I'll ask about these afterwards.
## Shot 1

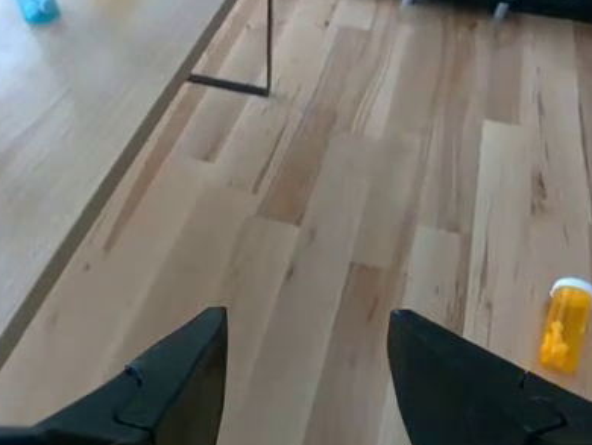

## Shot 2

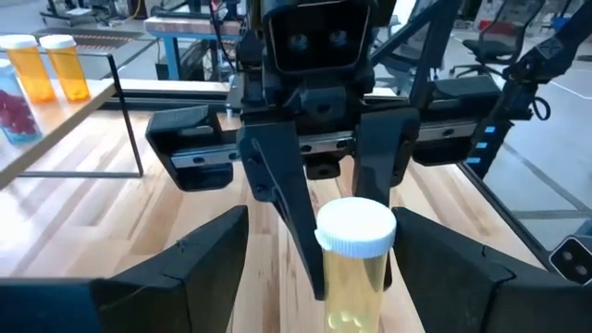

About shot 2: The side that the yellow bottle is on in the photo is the left.
